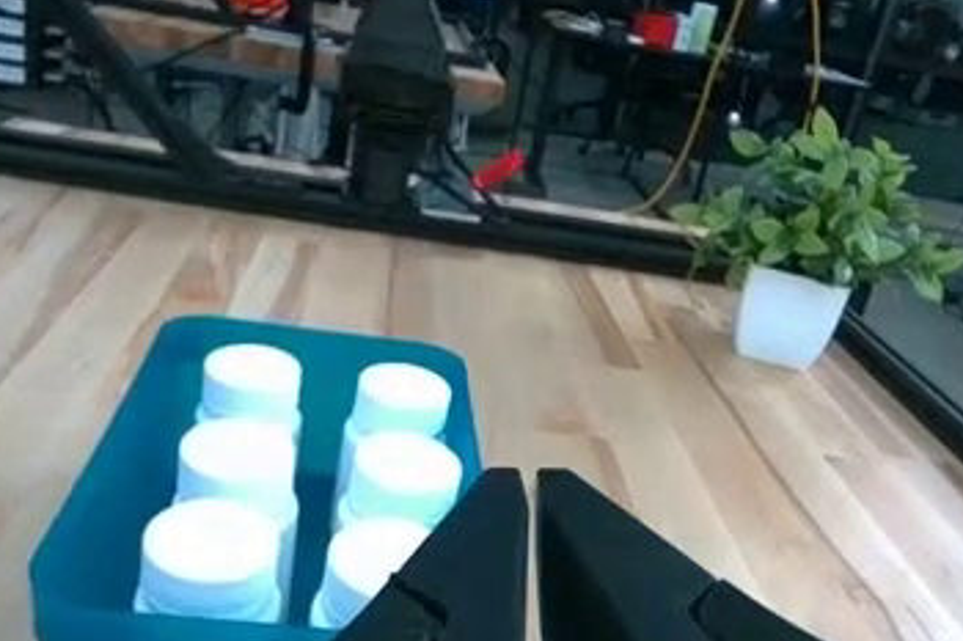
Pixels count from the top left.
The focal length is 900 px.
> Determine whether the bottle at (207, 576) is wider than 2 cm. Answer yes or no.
Yes.
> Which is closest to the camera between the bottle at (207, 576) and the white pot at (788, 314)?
Going with the bottle.
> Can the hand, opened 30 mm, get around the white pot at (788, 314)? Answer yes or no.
No.
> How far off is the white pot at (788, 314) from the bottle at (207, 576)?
The distance is about 47.2 cm.
